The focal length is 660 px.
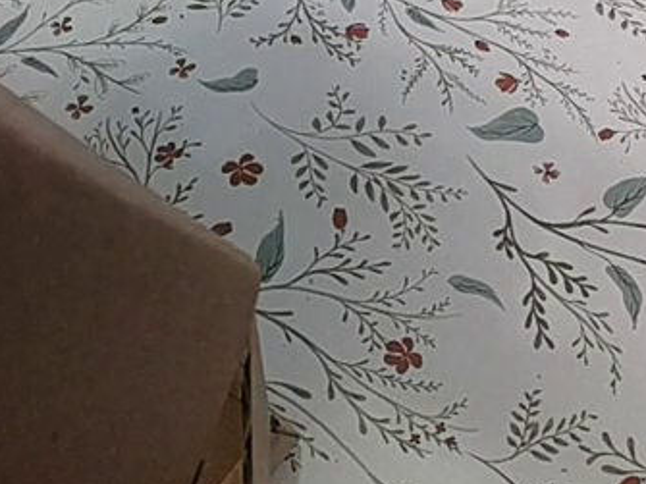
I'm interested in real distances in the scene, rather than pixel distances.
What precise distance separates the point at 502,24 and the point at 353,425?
0.206 m

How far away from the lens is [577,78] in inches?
11.61

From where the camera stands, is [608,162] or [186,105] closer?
[608,162]

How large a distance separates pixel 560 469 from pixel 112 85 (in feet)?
0.867

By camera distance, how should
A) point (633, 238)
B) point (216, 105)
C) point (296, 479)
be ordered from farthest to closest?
1. point (216, 105)
2. point (633, 238)
3. point (296, 479)

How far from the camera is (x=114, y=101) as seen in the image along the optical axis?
0.303 metres

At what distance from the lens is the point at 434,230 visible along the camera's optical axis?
267 millimetres

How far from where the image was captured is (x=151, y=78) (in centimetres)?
30.8

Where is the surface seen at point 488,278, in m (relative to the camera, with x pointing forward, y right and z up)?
(0.257, 0.066, -0.015)

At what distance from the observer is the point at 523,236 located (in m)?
0.263

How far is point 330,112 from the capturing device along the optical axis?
29.3 centimetres

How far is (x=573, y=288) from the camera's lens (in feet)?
0.830

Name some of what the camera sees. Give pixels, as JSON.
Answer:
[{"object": "box", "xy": [27, 378]}]

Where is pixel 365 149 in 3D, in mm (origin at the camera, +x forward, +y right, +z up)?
(284, 19, 40)

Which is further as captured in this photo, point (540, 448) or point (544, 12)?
point (544, 12)

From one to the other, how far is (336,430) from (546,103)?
174 millimetres

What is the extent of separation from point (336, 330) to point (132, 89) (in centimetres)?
15.6

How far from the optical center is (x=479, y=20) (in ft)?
1.025
